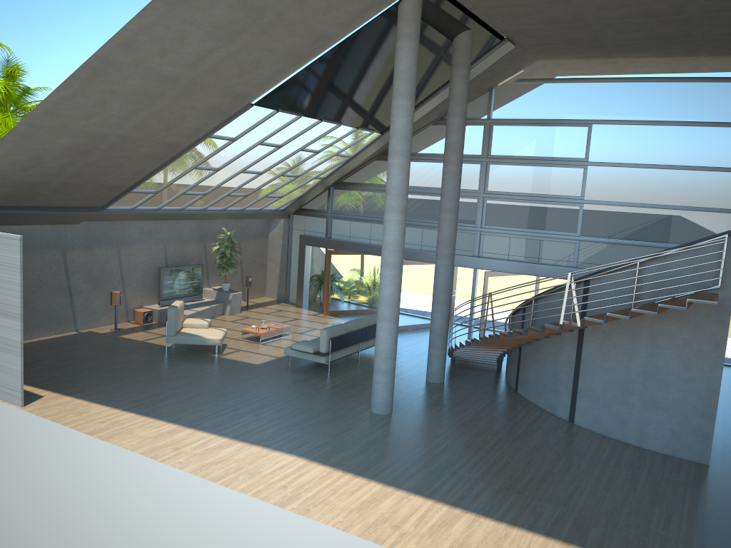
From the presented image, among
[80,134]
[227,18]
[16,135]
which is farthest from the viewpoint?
[80,134]

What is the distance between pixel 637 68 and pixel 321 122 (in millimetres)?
7845

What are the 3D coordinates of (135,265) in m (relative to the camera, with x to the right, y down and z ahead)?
(-5.97, -0.23, 16.42)

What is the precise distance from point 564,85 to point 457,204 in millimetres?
4962

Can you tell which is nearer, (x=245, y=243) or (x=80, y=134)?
(x=80, y=134)

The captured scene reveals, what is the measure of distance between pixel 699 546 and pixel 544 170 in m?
9.91

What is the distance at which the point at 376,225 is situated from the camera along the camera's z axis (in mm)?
18052

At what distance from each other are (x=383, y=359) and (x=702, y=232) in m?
8.37

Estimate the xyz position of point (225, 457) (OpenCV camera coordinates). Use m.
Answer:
(-1.95, 2.55, 8.80)

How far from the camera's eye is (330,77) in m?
11.8

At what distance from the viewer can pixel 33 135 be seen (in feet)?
32.7

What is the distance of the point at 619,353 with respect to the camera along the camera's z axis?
10.3 m

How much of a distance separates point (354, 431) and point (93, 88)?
21.4 feet

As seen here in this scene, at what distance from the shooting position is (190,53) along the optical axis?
9373mm

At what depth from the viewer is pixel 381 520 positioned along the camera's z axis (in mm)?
7401

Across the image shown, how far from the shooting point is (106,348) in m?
13.8

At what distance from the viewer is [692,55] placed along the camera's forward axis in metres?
13.6

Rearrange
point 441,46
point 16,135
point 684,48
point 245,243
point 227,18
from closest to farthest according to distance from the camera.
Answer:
point 227,18 → point 16,135 → point 441,46 → point 684,48 → point 245,243

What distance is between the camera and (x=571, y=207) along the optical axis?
1523 centimetres

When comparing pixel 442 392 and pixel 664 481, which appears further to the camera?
pixel 442 392

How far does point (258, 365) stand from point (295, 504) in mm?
5904

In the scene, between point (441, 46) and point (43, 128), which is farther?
point (441, 46)

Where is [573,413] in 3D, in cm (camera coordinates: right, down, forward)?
(362, 243, 1103)
